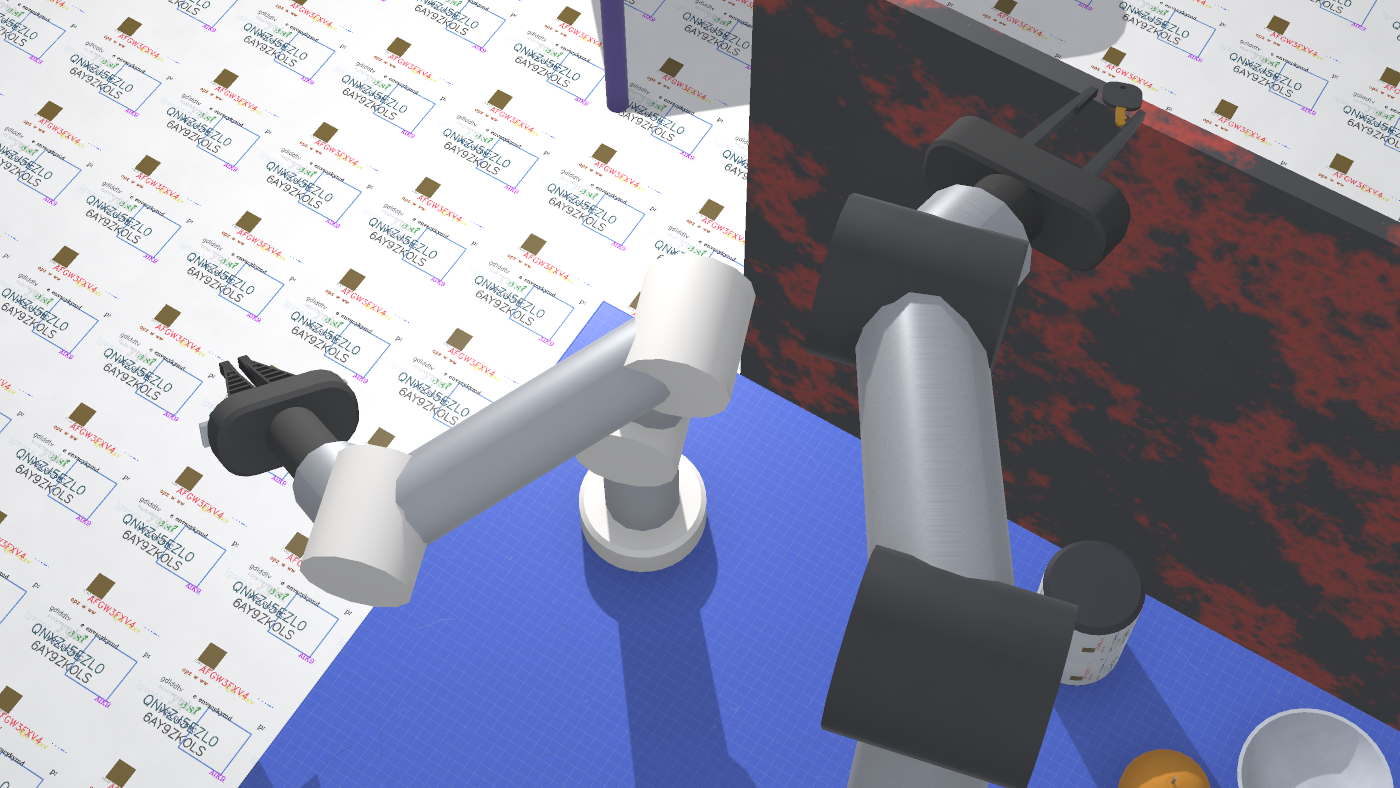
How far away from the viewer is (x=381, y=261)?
256.1cm

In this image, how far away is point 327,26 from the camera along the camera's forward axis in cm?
273.1

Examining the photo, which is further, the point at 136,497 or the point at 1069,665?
the point at 136,497

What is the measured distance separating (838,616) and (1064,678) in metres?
0.177

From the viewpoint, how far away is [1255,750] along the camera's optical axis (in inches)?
61.80

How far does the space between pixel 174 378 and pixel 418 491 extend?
1.192 meters

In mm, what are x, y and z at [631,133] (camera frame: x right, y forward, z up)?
(-85, 2651, 325)

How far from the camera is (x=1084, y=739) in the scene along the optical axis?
1.591m

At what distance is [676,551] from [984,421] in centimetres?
49.6

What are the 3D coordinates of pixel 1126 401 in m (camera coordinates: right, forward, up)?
(0.390, 1.944, -0.007)

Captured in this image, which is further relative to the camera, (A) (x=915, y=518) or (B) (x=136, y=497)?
(B) (x=136, y=497)

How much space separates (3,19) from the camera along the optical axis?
2.736m

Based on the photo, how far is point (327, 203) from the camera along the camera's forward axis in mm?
2601

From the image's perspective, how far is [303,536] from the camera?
94.00 inches

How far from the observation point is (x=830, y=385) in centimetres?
224.3

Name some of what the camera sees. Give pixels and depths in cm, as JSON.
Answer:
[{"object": "key", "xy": [1122, 99], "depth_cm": 143.2}]

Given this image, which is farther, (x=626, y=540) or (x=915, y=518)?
(x=626, y=540)

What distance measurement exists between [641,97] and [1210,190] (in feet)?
3.807
